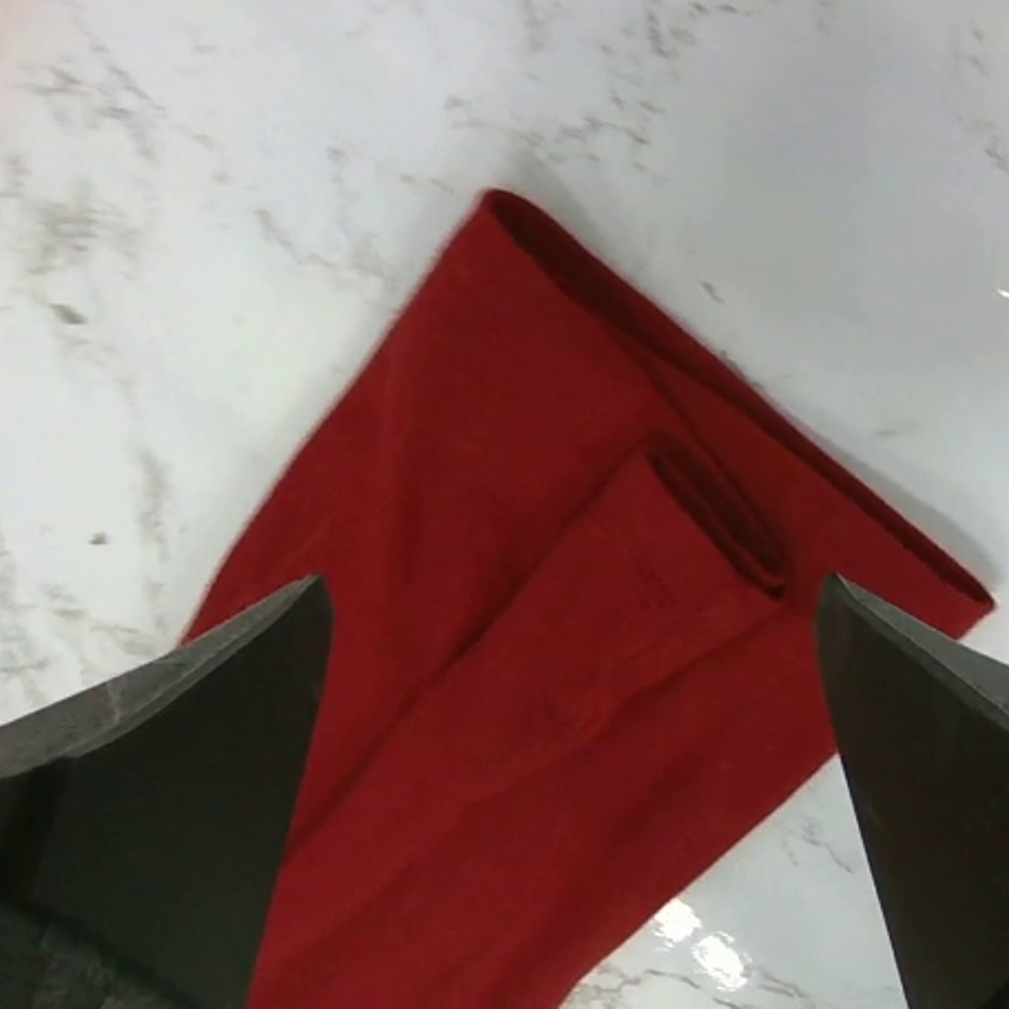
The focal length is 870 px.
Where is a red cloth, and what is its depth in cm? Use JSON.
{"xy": [571, 538], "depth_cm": 23.9}
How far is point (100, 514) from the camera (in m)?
0.31
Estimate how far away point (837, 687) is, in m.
0.14
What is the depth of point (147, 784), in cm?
8.6
